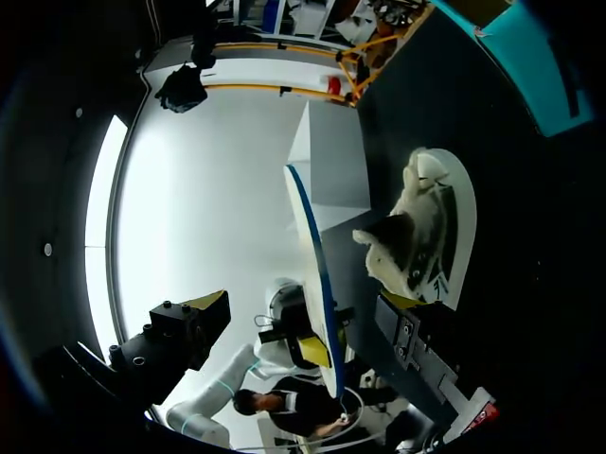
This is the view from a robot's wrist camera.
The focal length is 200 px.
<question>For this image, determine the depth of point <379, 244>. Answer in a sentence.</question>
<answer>The depth is 0.18 m.</answer>
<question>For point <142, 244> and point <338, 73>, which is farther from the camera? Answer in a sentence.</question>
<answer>The more distant is point <338, 73>.</answer>
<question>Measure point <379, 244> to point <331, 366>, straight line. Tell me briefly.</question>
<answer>About 0.12 m.</answer>
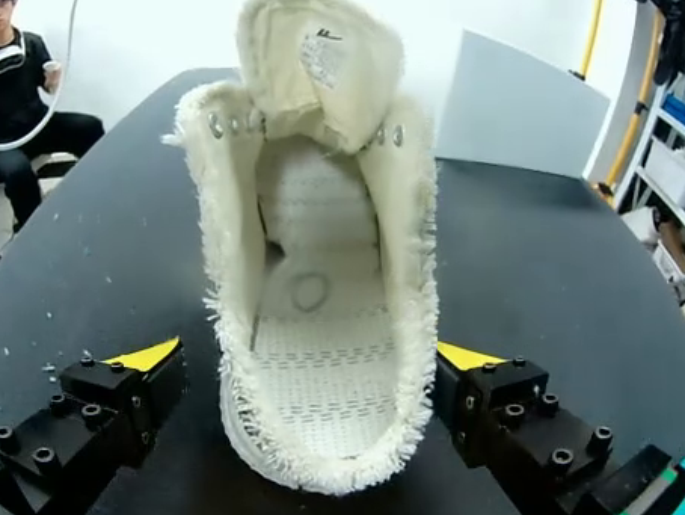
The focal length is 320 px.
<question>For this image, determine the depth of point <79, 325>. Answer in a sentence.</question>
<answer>The depth is 0.12 m.</answer>
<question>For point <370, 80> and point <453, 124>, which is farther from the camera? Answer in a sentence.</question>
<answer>The more distant is point <453, 124>.</answer>
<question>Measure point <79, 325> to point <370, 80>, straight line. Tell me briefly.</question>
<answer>About 0.19 m.</answer>
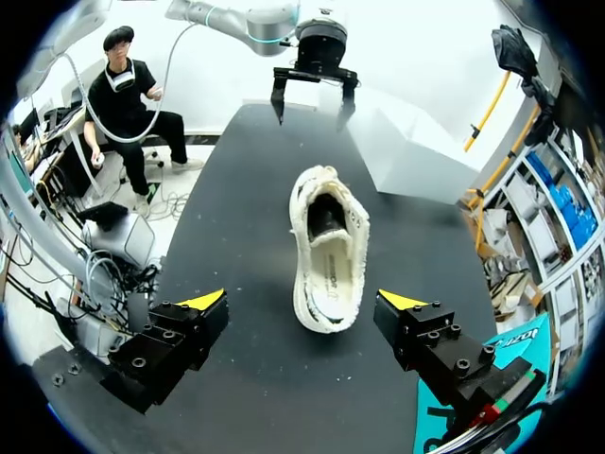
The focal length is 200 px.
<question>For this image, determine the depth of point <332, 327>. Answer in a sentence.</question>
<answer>The depth is 0.19 m.</answer>
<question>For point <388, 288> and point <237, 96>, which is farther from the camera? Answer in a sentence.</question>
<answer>The more distant is point <237, 96>.</answer>
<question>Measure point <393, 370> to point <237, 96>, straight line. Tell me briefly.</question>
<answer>About 1.77 m.</answer>
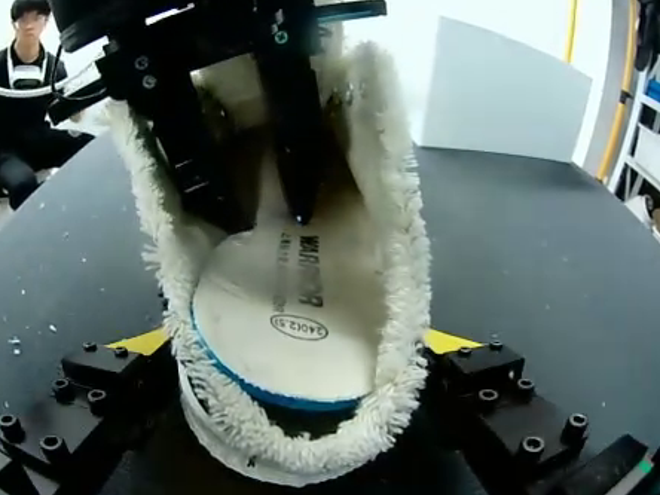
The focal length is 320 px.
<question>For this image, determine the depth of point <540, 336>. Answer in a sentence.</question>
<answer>The depth is 0.13 m.</answer>
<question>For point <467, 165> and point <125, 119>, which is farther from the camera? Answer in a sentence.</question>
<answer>The more distant is point <467, 165>.</answer>
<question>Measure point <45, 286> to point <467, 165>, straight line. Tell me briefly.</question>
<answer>About 0.35 m.</answer>
